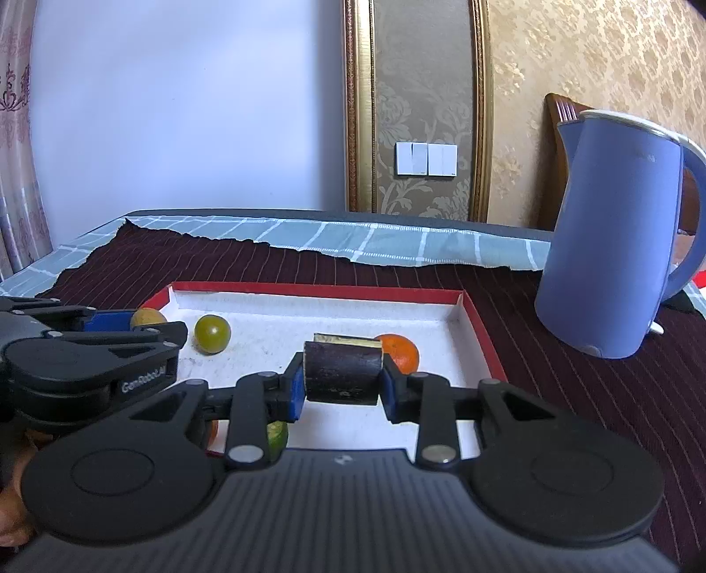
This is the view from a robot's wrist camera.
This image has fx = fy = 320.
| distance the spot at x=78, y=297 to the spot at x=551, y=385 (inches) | 22.9 |
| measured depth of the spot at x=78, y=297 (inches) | 14.6 |
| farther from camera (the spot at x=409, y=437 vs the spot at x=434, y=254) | spot at x=434, y=254 |
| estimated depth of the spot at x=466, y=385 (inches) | 9.2 |
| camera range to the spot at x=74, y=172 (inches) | 34.9 |
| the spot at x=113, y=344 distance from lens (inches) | 4.6 |
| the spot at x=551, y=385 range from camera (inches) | 8.8 |
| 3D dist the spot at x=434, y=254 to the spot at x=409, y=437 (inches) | 12.8 |
